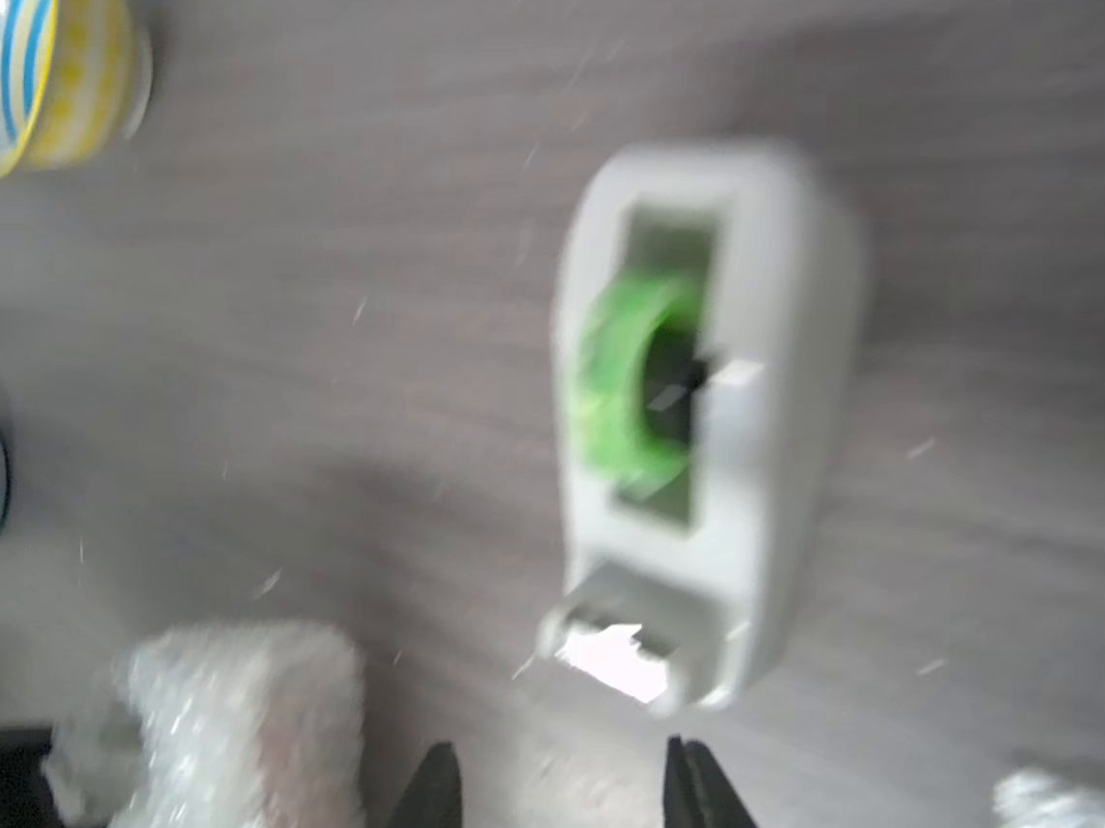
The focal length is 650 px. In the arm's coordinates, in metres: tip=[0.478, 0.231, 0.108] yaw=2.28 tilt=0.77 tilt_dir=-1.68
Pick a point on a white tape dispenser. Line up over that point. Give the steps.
White tape dispenser: at (706, 418)
Going straight down, the gripper lands at: (740, 657)
Offset right in the picture ≈ 0.000 m
Offset up in the picture ≈ 0.050 m
Picture right, in the arm's axes = (cos(yaw), sin(yaw)) = (cos(2.28), sin(2.28)) = (-0.651, 0.759)
Picture up, in the arm's axes = (-sin(yaw), cos(yaw)) = (-0.759, -0.651)
Move = offset right × picture right + offset up × picture up = 0.000 × (-0.651, 0.759) + 0.050 × (-0.759, -0.651) = (-0.038, -0.033) m
Goal = tip + move = (0.478, 0.231) + (-0.038, -0.033) = (0.440, 0.198) m
Length of the move = √((-0.038)² + (-0.033)²) = 0.050 m
Lined up already (within 0.02 m)? 0.050 ≥ 0.02, so no
